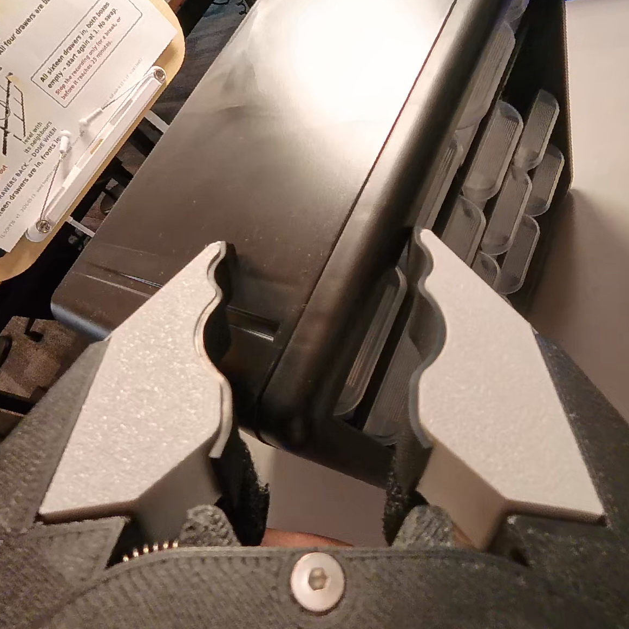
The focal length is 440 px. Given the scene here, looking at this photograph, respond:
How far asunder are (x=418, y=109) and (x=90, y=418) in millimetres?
135

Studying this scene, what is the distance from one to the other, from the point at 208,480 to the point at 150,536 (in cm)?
1.1

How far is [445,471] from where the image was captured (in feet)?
0.23

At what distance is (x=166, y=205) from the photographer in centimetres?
19.1

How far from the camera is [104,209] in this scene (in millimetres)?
2300

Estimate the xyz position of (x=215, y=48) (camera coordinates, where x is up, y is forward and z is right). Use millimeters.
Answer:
(1941, 3048, -730)

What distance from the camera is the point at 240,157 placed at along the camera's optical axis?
0.597 ft

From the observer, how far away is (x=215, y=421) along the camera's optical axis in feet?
0.25

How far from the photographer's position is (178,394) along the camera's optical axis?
8.0cm

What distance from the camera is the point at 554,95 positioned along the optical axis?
0.26 metres

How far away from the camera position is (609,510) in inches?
2.48

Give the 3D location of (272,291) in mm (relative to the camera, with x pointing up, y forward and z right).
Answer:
(8, 140, -14)

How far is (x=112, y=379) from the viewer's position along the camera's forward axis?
8.3 cm

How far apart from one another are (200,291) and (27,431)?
46 mm

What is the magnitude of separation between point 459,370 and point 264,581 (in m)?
0.05

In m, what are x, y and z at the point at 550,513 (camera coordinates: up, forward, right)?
(-0.028, 0.063, 0.033)
